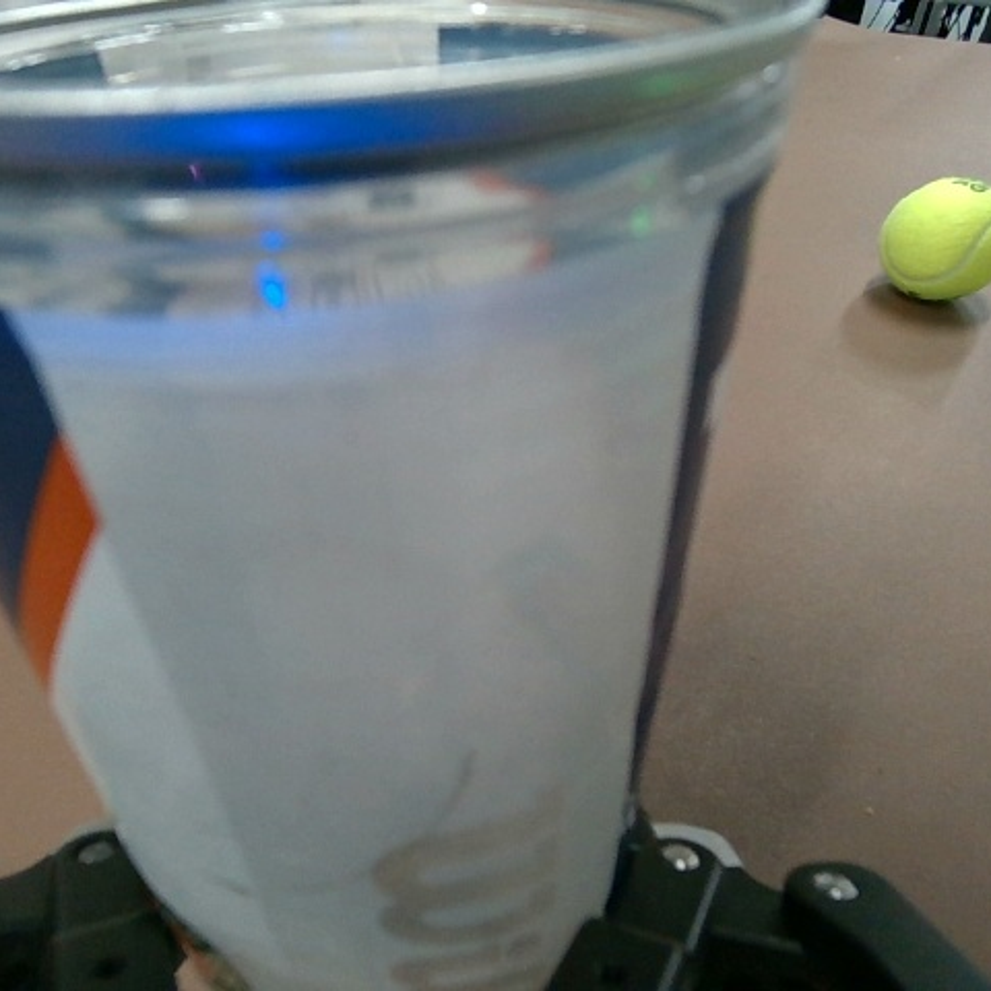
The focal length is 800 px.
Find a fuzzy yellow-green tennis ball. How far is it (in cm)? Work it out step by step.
Location: (950, 232)
Endpoints: (948, 178), (948, 298)
Size in pixels = 298 − 178 = 120 px
True size ≈ 6.6 cm
Depth = focal length × true size / size in pixels = 800 × 6.6 / 120 = 44.0 cm
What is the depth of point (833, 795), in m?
0.244
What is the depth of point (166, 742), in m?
0.077
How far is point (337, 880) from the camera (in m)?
0.083
